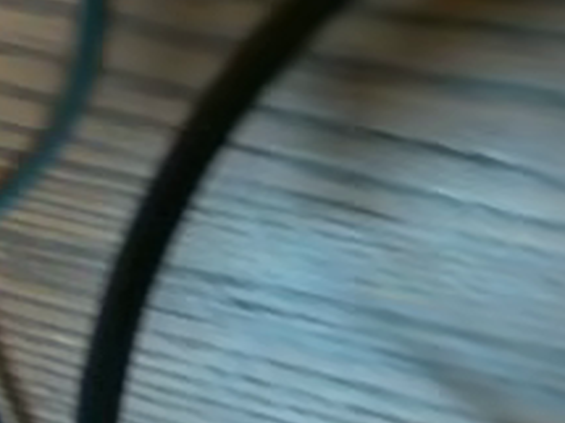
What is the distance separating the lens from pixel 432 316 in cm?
11.8

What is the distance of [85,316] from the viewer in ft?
0.429

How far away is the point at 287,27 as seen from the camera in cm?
9.9

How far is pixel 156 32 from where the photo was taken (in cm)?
10.2

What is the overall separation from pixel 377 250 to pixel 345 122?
0.019 metres

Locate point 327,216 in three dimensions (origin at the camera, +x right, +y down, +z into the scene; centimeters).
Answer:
(0.5, 0.1, 11.2)

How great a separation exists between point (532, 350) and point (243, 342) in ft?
0.126

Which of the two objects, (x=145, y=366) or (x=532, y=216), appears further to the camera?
(x=145, y=366)

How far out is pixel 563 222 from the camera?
0.106 metres

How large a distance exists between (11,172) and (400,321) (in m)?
0.057

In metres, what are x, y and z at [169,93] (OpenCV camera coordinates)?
(-0.014, -0.015, 0.106)

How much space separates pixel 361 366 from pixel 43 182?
0.171ft

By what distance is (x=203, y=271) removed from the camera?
12.1 centimetres

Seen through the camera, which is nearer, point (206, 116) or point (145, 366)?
point (206, 116)

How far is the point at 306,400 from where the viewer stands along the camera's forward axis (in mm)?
131

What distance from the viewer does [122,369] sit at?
13.5 cm

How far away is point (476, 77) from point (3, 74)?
0.188 ft

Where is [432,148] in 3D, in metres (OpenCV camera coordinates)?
(0.016, -0.007, 0.104)

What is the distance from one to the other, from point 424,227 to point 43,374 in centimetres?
6.9

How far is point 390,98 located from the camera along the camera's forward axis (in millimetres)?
101
